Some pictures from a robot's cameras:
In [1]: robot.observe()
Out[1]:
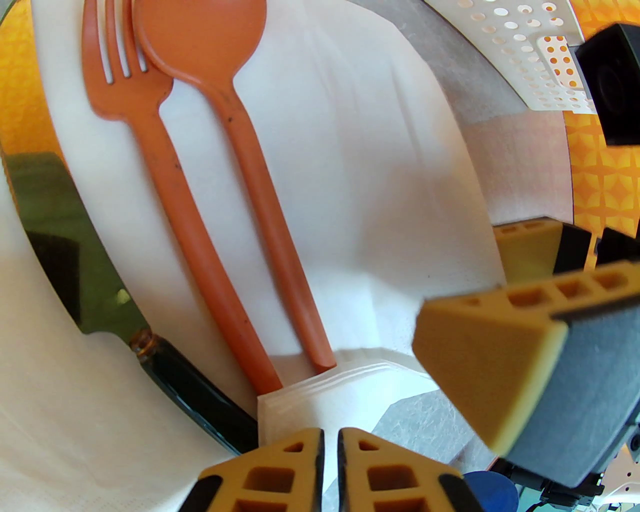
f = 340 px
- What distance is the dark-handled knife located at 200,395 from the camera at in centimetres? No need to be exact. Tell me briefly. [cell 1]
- About 8cm.
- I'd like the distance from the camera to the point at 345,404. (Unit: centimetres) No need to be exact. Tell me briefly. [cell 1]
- The camera is 11cm from the point at 345,404.
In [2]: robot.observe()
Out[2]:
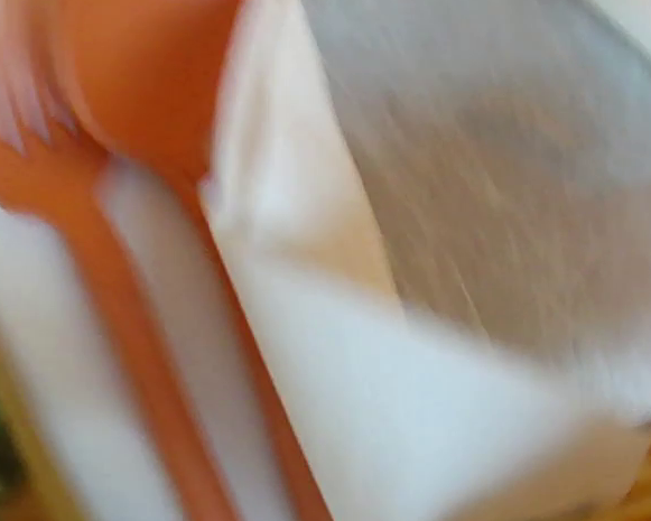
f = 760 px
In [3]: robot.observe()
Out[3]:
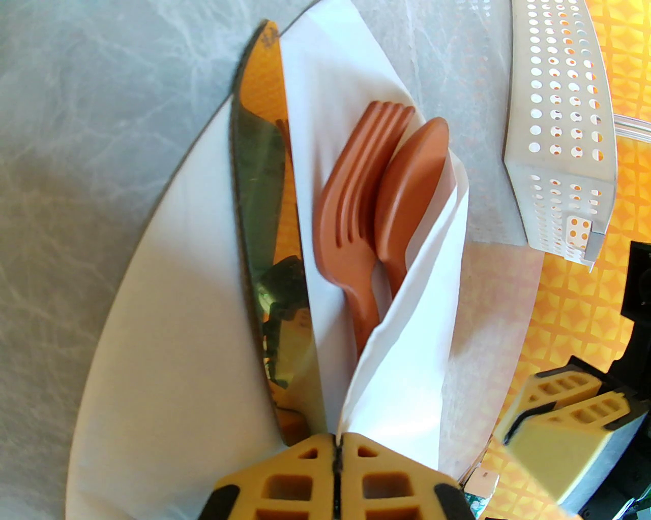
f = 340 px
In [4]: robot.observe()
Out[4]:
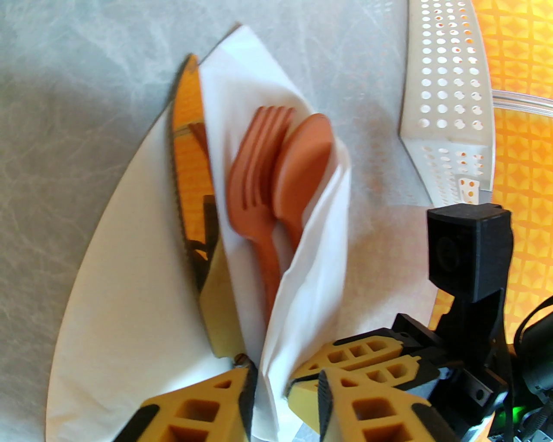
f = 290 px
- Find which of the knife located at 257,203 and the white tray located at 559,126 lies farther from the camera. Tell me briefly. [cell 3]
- The white tray, by depth.
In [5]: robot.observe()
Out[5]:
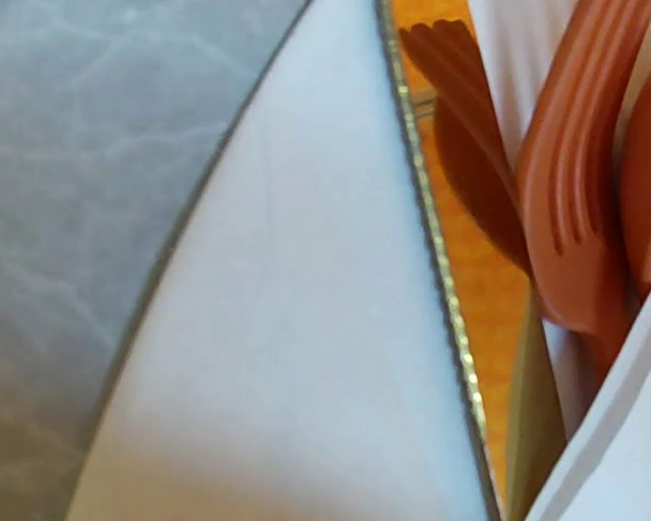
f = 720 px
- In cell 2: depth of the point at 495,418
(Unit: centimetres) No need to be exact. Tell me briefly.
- Close to 9cm.
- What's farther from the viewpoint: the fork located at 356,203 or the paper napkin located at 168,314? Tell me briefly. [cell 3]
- the fork
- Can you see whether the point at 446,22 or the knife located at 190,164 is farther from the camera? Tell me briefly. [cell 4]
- The point at 446,22, by depth.
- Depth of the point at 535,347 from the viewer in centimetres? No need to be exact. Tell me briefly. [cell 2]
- Roughly 19cm.
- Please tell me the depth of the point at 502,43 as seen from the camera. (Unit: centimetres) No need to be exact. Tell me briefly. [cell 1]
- It's 15cm away.
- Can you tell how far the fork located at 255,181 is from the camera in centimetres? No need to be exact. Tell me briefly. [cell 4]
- Close to 10cm.
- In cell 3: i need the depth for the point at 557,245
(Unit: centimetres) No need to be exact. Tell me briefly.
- Somewhere near 28cm.
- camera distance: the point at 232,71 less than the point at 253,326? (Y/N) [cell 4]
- Y
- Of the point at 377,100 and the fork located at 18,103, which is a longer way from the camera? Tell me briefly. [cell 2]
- Looks like the point at 377,100.
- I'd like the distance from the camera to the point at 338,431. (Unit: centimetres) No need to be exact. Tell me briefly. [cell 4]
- Maybe 6cm.
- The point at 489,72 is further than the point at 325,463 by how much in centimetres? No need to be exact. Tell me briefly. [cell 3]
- About 9cm.
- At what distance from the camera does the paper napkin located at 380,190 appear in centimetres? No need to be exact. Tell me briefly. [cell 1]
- It's 12cm away.
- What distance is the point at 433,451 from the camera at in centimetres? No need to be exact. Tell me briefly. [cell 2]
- It's about 9cm away.
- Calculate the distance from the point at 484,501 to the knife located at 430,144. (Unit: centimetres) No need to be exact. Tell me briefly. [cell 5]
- I'd say 4cm.
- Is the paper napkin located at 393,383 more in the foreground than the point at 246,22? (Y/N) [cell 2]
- Y
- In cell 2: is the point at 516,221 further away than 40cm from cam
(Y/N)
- N
